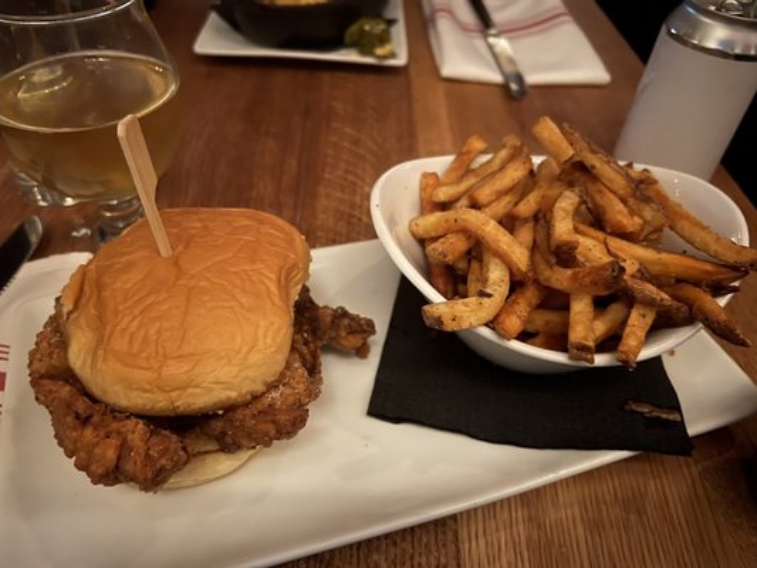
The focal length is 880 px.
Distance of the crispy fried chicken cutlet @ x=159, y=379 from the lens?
33.0 cm
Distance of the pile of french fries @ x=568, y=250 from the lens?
35.4 cm
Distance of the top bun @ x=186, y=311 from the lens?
34.1 cm
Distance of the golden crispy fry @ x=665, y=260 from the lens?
36.6 cm
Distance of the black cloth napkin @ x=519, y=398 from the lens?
38.8 cm
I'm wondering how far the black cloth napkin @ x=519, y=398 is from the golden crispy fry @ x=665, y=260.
8.6 cm
